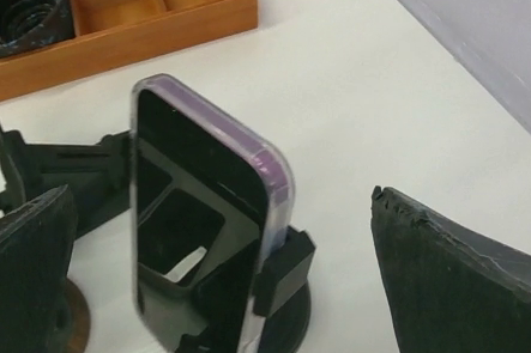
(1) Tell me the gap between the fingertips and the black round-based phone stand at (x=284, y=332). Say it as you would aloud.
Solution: ten inches
